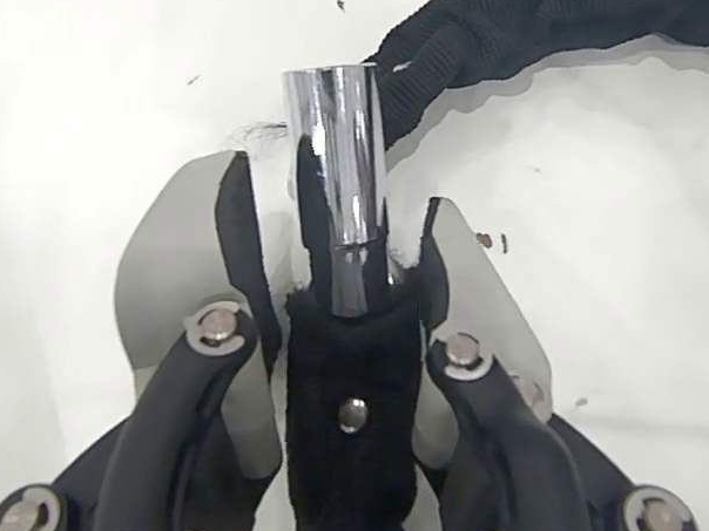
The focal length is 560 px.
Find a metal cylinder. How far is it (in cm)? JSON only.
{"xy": [332, 102], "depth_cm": 10.8}
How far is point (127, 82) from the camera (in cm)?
15.8
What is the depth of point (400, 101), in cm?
12.8
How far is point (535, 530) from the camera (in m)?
0.065
